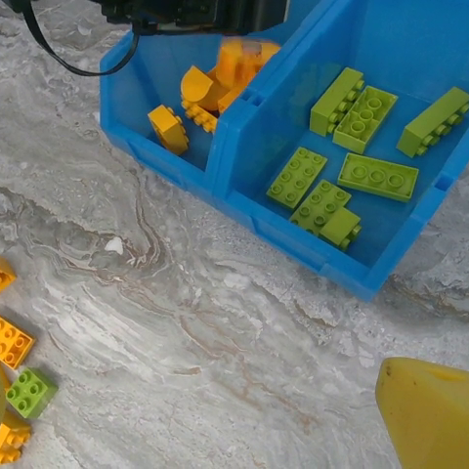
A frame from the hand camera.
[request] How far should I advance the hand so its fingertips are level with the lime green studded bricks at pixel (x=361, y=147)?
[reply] Approximately 295mm.
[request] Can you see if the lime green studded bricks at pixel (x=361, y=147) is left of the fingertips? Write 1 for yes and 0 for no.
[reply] 0
